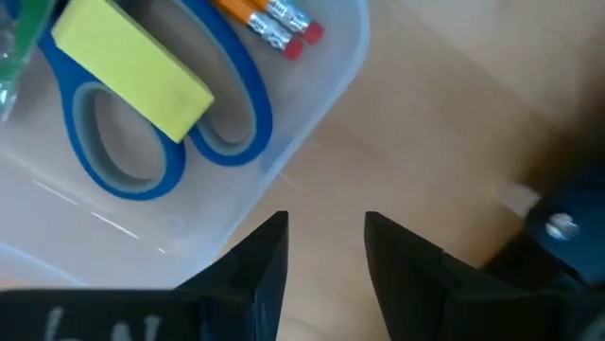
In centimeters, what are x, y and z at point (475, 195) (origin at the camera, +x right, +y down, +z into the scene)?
(7.4, 1.0, 12.9)

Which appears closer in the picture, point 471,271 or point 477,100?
point 471,271

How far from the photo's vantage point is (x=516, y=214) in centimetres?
13.2

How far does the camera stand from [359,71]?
0.364ft

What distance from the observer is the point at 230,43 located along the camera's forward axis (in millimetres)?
99

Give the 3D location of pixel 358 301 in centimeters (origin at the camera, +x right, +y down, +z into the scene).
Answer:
(2.9, 6.5, 15.2)

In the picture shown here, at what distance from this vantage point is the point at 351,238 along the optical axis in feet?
0.452

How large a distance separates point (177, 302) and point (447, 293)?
1.92 inches

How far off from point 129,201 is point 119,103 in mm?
43

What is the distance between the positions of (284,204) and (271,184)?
1.1 centimetres

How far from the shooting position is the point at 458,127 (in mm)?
118

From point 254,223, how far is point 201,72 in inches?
2.58

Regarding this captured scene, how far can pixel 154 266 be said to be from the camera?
14.5 centimetres

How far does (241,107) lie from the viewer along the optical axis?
0.116 m

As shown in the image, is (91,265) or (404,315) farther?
(91,265)

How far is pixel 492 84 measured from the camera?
0.112m

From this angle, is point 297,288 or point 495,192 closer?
point 495,192
